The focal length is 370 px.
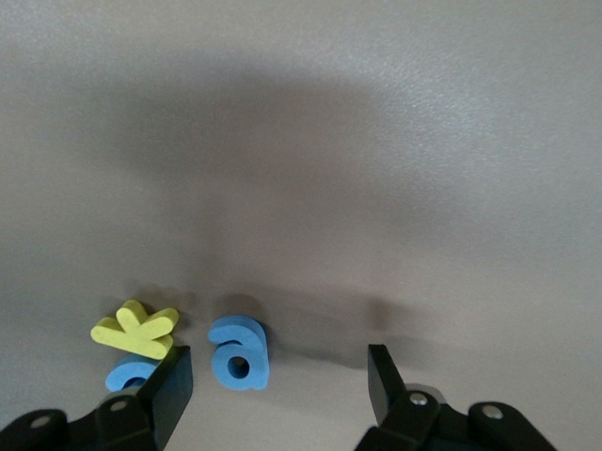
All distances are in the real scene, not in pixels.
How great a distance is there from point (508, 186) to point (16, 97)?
18.8 cm

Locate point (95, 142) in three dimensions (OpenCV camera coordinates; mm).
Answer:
(-80, -33, 139)

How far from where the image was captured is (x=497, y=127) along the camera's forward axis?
0.428ft

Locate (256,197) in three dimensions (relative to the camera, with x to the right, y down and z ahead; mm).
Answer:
(-18, -11, 142)

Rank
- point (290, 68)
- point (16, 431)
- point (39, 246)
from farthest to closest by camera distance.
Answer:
point (39, 246) → point (290, 68) → point (16, 431)

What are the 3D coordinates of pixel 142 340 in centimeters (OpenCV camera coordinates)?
(-6.9, 4.9, 15.5)

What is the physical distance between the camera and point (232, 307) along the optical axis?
6.15 inches

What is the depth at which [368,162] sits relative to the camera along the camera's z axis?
136mm

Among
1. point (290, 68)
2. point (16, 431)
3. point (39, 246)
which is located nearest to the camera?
point (16, 431)

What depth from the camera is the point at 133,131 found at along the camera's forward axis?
0.449 ft

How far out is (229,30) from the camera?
12.6 cm

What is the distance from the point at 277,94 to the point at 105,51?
64 mm

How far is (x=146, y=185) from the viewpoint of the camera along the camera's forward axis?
0.468 ft

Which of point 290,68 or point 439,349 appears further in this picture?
point 439,349

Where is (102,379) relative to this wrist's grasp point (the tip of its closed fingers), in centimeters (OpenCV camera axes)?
(-8.4, 1.2, 0.6)

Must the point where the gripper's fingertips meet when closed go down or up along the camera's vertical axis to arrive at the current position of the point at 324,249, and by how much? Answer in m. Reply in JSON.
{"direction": "up", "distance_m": 0.051}

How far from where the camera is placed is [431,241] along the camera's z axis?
144mm

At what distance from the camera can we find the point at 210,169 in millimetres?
140

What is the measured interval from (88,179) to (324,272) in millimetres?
101

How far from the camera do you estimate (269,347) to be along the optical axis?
0.528 feet

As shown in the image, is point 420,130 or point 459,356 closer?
point 420,130

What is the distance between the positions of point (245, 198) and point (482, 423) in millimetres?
106

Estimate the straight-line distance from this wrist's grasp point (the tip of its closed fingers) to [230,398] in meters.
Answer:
0.032

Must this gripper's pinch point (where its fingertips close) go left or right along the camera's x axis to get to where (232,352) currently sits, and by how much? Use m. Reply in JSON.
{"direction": "left", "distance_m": 0.019}

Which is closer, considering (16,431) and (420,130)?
(16,431)

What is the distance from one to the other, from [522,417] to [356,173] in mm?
91

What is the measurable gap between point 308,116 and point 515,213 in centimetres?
8.7
